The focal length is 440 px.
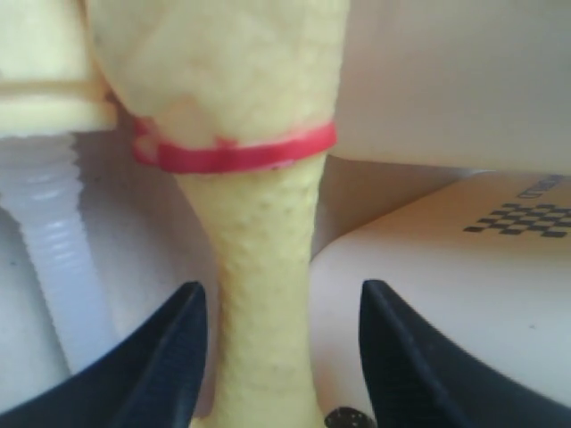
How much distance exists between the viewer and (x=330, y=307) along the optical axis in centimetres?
15.7

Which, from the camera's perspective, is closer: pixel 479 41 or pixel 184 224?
pixel 479 41

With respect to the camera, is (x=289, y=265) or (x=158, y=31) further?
(x=289, y=265)

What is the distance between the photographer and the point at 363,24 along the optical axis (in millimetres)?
128

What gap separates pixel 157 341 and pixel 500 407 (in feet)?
0.195

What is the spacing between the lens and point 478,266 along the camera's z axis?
0.459 ft

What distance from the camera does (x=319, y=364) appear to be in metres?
0.160

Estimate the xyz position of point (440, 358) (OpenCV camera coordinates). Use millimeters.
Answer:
(27, 29, 78)

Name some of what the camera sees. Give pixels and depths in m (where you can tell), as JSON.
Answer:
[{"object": "red collar", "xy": [234, 152], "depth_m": 0.089}, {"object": "ribbed white stem", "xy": [44, 232]}]

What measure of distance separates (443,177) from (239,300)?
18.2cm

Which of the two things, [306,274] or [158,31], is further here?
[306,274]

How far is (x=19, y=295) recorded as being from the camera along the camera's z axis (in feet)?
0.382

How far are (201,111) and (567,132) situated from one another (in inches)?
3.36

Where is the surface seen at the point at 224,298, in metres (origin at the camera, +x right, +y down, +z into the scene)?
(-0.016, 0.027, 0.116)

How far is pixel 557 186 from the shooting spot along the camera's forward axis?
20.5 centimetres

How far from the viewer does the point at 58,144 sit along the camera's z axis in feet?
0.315

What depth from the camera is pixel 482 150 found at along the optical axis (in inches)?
5.00

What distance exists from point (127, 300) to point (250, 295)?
0.159 feet
